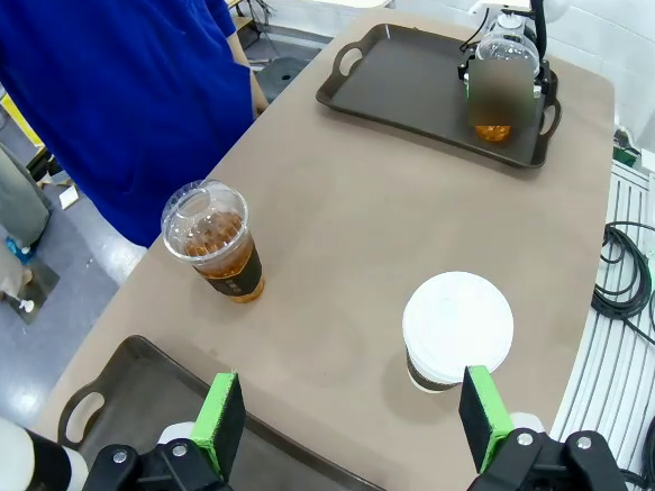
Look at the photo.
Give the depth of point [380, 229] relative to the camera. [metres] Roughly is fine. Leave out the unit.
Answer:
0.54
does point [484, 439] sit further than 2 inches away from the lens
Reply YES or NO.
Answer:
YES.
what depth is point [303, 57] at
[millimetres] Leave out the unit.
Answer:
2152
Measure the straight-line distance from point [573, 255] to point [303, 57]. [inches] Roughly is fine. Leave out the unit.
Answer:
80
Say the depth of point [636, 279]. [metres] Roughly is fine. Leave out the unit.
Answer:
0.59
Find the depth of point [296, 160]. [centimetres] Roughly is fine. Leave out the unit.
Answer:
62
